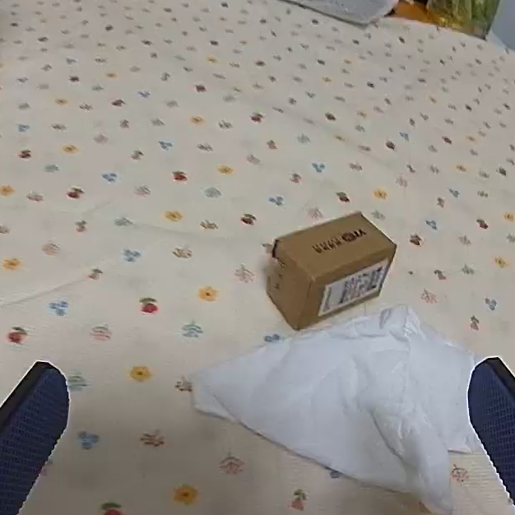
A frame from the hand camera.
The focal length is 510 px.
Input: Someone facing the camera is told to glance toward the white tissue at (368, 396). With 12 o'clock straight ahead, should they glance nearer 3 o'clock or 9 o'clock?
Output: 9 o'clock
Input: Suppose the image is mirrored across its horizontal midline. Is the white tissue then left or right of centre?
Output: Right
